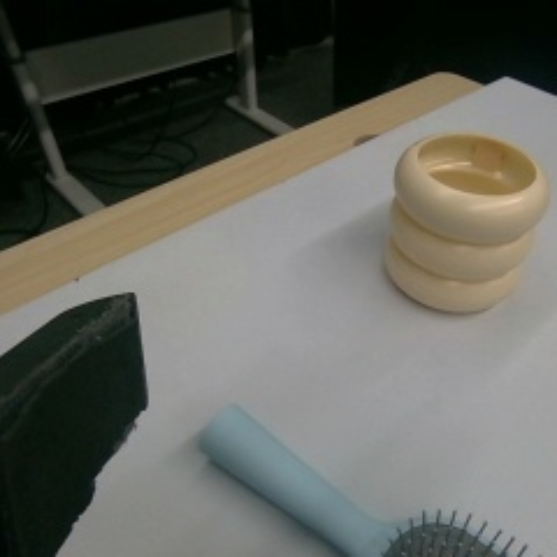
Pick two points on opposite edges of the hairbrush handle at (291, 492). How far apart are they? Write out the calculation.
Real size ≈ 2.3 cm
Opposite edges: (280, 508), (310, 469)
Size in the image = √((310 - 280)² + (508 - 469)²) = 49 px
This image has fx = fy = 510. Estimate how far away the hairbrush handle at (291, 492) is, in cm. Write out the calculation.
Depth = focal length · real size / size in the image = 510 · 2.3 / 49 = 23.9 cm
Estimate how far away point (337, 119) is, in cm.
62.0
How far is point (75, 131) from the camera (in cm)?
184.9
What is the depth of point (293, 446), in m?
0.289
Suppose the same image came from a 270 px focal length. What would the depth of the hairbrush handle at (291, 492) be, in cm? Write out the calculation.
Depth = focal length · real size / size in the image = 270 · 2.3 / 49 = 12.7 cm
